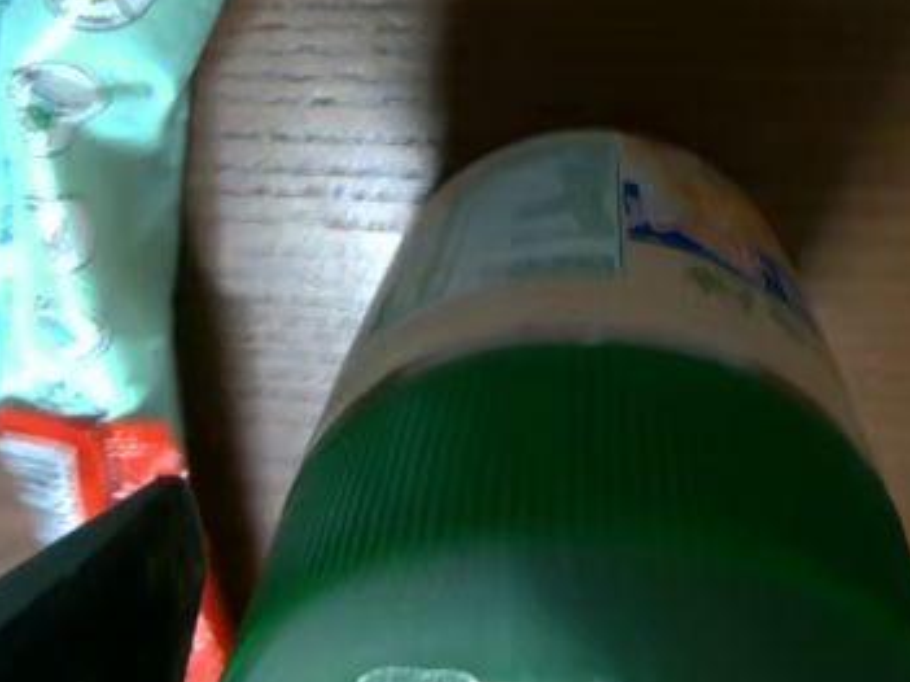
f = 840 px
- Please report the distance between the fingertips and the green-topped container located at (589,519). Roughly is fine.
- 0.03 m
